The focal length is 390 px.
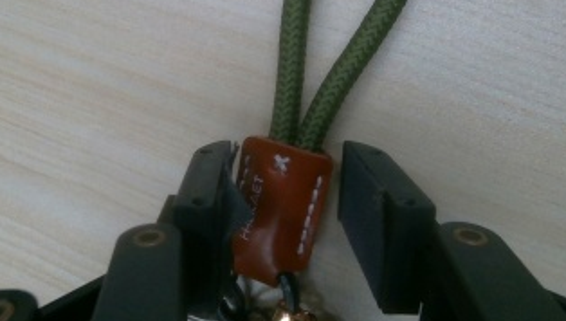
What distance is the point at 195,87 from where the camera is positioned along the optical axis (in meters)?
0.115

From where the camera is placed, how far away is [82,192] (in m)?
0.127

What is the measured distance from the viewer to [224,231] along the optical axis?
7.8cm

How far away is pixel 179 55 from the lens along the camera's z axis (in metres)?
0.114

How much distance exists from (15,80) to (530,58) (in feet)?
0.502

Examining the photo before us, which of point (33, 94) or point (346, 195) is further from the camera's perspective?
point (33, 94)

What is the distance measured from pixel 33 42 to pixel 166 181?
0.063 m

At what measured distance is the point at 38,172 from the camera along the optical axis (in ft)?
0.419

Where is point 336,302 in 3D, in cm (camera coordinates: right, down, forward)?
(1.6, 4.3, 12.3)

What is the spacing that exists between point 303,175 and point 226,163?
0.68 inches

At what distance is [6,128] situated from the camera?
12.6 centimetres

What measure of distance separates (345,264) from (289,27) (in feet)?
0.230

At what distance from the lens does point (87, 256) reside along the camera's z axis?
0.131 meters

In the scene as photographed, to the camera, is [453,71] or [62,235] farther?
[62,235]

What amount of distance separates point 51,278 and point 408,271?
0.124 metres

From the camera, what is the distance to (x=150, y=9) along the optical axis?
113 millimetres

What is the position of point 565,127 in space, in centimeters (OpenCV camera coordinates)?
(7.1, -0.9, 10.5)

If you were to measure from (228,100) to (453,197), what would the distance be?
0.226 feet

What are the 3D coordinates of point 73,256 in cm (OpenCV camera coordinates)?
(-7.3, 3.4, 13.2)

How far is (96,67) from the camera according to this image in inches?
4.65

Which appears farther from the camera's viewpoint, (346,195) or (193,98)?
(193,98)
